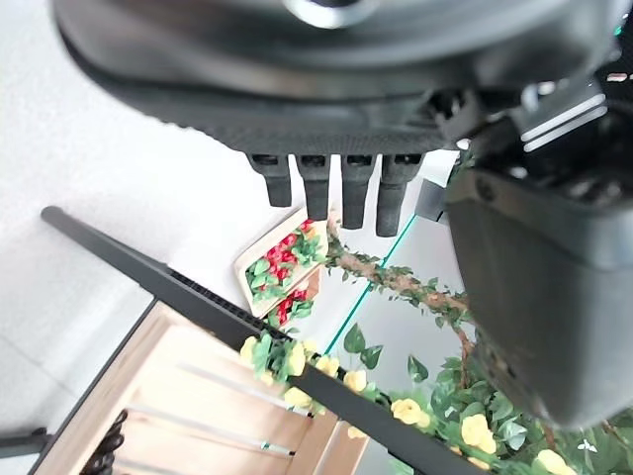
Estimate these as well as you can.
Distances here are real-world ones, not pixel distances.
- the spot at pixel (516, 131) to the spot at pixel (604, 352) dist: 5.6 cm
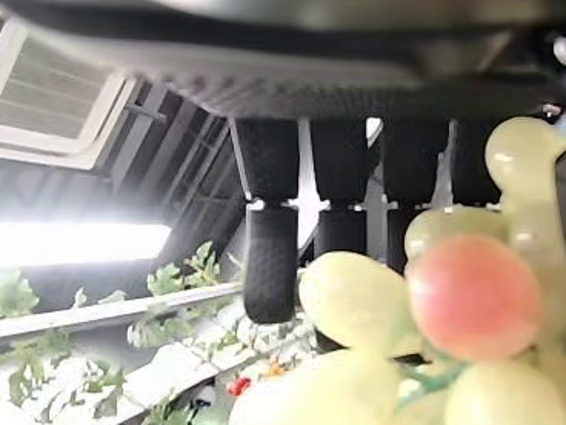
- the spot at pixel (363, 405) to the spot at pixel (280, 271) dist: 6.4 cm
